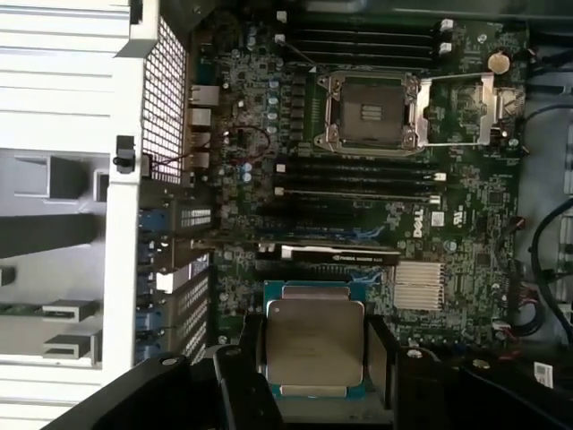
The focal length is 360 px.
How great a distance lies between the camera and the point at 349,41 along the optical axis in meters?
0.32

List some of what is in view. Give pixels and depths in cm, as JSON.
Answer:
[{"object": "motherboard", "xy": [465, 232], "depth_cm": 33.2}, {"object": "cpu", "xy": [315, 341], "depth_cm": 15.5}]

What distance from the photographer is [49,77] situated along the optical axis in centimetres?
35.4

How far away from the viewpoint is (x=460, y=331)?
13.15 inches

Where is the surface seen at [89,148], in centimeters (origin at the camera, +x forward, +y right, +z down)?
(35.5, -20.0, -7.2)

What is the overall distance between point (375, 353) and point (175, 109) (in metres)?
0.23

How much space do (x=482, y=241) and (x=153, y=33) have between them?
31.8 cm

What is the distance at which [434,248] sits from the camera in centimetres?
33.3

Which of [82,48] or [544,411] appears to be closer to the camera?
[544,411]

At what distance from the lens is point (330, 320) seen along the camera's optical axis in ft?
0.51

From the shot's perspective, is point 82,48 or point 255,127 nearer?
point 255,127

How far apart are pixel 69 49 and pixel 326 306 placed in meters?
0.37

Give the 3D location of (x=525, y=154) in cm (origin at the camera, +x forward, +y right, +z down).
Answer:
(31.9, 21.8, -5.9)

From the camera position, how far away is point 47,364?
0.37 meters

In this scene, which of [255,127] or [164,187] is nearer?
[164,187]

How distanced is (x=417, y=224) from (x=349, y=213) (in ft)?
0.21

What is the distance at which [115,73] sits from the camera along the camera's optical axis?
180 millimetres

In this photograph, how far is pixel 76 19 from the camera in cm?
35.1
